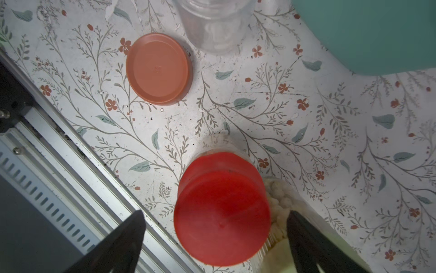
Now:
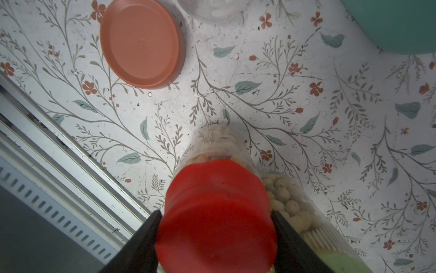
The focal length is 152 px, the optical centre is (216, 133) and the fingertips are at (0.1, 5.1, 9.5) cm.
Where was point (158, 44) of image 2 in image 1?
[171, 69]
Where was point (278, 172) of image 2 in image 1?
[274, 177]
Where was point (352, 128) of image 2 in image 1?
[338, 138]
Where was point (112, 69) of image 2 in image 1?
[133, 88]
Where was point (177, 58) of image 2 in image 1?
[186, 80]
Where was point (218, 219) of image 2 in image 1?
[223, 189]
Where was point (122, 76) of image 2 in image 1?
[141, 94]
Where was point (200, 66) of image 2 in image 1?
[205, 86]
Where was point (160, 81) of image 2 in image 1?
[171, 98]
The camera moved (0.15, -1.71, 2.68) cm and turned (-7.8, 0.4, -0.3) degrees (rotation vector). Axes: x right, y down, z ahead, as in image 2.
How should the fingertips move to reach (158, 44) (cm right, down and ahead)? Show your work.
Match in image 1: (171, 69)
Lens distortion: small
Without the rotation = (171, 69) rotated by (7.8, -0.4, 0.3) degrees = (167, 43)
Disparity in x = 167 − 158 = 9 px, too small to triangulate
Depth by eye ≈ 15.6 cm
Right of the camera ≈ -5.9 cm
Down from the camera ≈ -8.5 cm
From the fingertips = (right, down, depth) − fingertips = (-5.9, -8.5, 15.6) − (0.1, 5.1, 9.5) = (-6.0, -13.6, 6.1) cm
Between the fingers? no
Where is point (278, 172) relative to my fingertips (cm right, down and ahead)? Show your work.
Match in image 1: (274, 177)
Lens distortion: small
Without the rotation = (274, 177) rotated by (7.8, -0.4, 0.3) degrees = (271, 155)
Disparity in y = 155 − 172 = -17 px
Pixels from centre = 155 − 133 = 22 px
Depth = (focal length × move down − pixels from centre × move ahead) ÷ disparity = (152 × (-1.71) − 22 × 2.68) ÷ (-17) = (-259.92 − 58.96) ÷ (-17) = -318.88 ÷ (-17) = 18.8 cm
Right of the camera ≈ 7.6 cm
Down from the camera ≈ 4.5 cm
From the fingertips = (right, down, depth) − fingertips = (7.6, 4.5, 18.8) − (0.1, 5.1, 9.5) = (7.5, -0.6, 9.3) cm
Between the fingers? no
